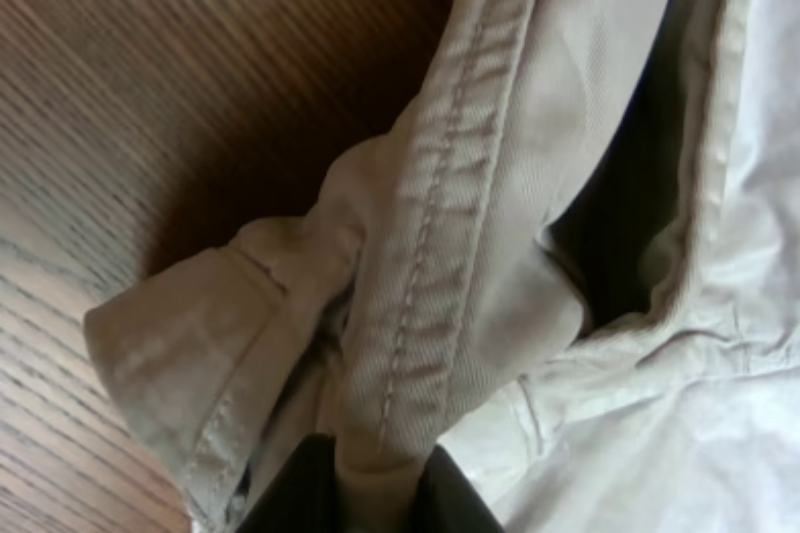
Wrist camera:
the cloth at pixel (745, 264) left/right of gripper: right
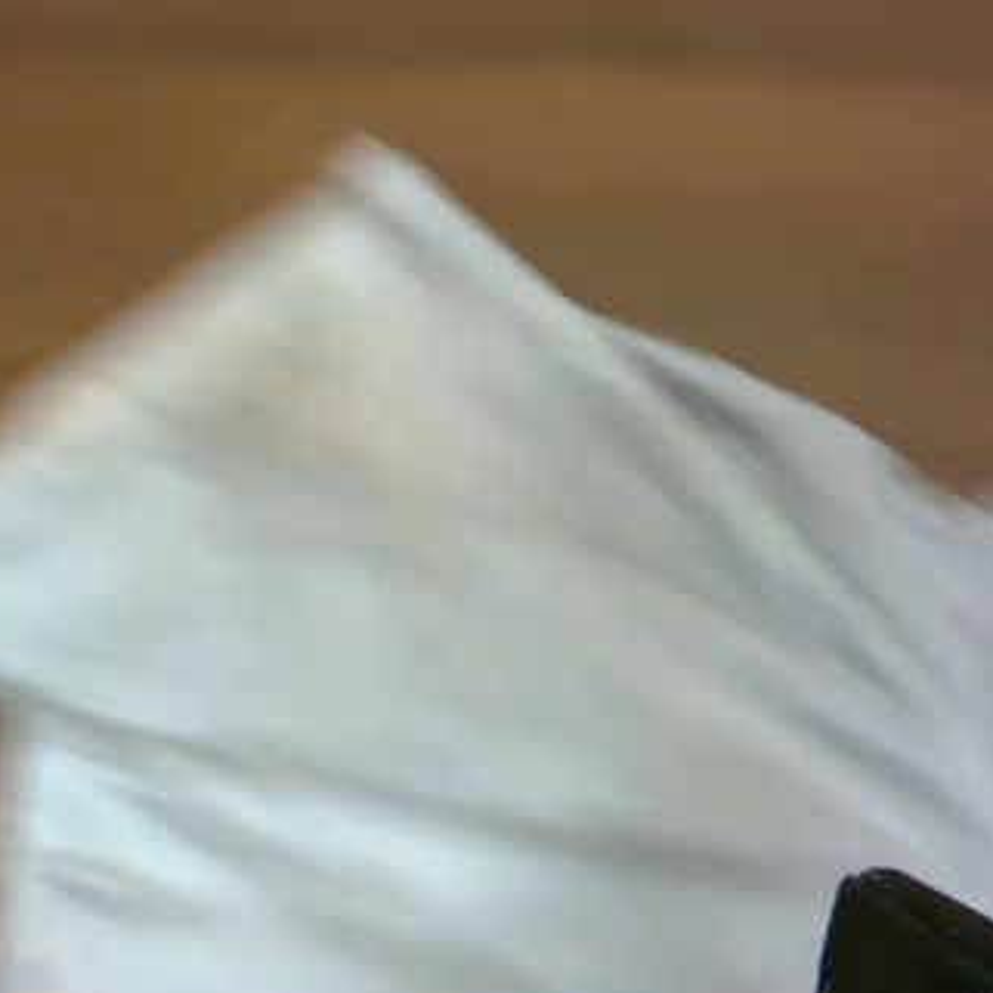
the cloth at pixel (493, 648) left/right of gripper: right
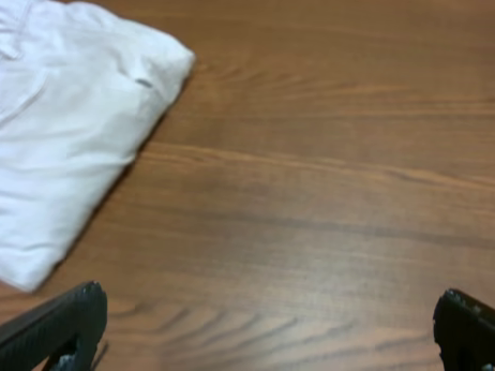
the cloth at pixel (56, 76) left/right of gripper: left
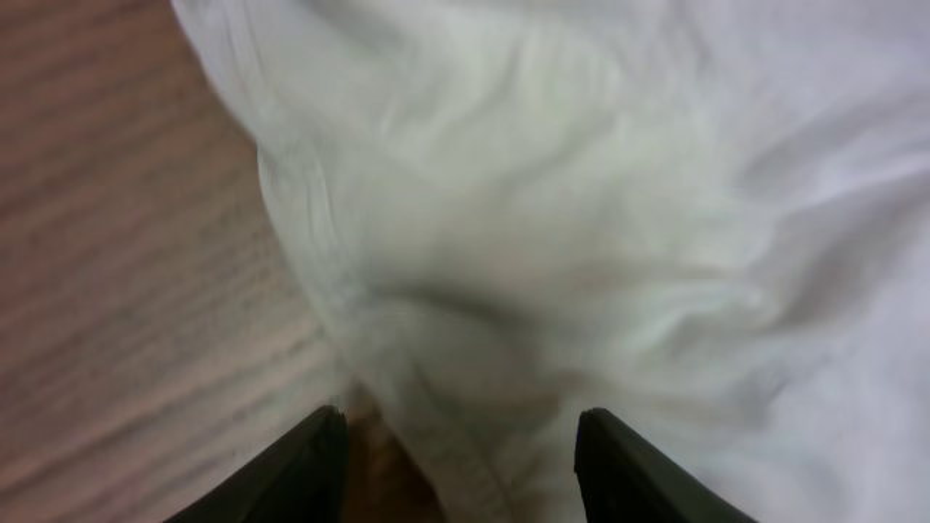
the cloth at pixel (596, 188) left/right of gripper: right
